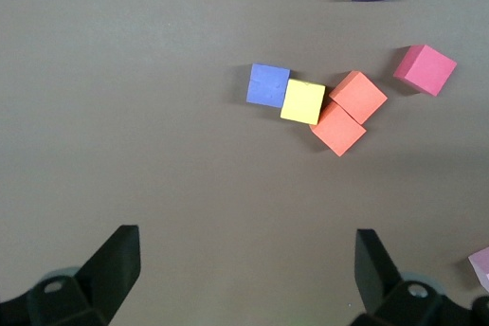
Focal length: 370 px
Q1. Going to the orange cube at (338, 131) after the pink block at (425, 69), would the gripper head left or right?
A1. left

Q2. With y measured upward from the image's bottom edge, is the y of the orange cube at (338, 131) less than the y of the pink block at (425, 69)?
A2. yes

Q3. After a horizontal flip (left swapped with right), which half of the image would the pink block at (425, 69) be in, right or left?
A3. left

